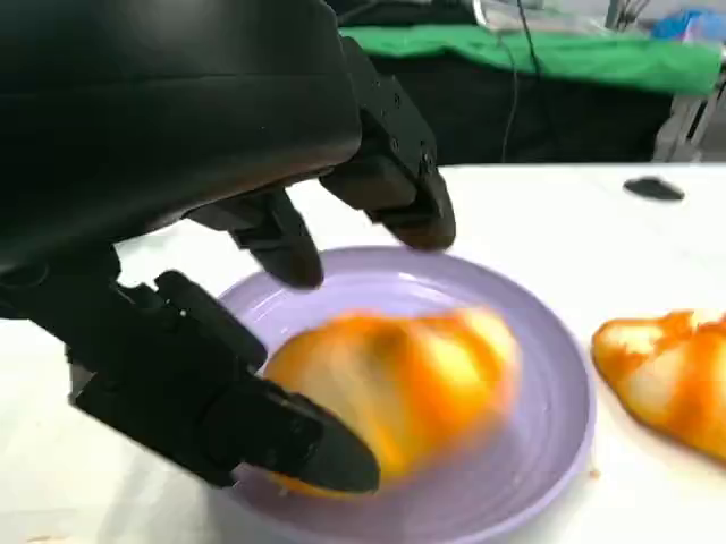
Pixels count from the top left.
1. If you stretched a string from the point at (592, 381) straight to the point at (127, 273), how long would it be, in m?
Best guess: 0.312 metres.
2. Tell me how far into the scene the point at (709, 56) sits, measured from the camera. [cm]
Looks like 67.2 centimetres.
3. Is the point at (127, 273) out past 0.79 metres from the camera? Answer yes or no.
No
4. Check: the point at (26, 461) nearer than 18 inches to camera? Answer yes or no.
Yes
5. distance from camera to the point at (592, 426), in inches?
It's 7.3 inches away.
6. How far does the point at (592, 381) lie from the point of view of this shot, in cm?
Somewhere near 20.5 centimetres.
